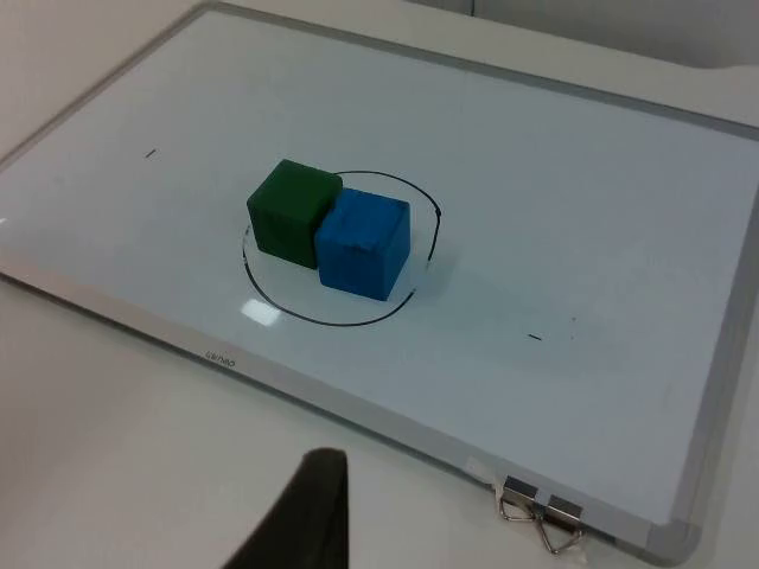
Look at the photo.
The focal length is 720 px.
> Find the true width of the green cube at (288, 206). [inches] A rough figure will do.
2in.
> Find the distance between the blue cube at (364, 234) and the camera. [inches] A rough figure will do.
18in.
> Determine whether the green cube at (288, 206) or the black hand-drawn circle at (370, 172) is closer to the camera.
The green cube.
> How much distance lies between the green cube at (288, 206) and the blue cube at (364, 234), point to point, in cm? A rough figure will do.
6cm.
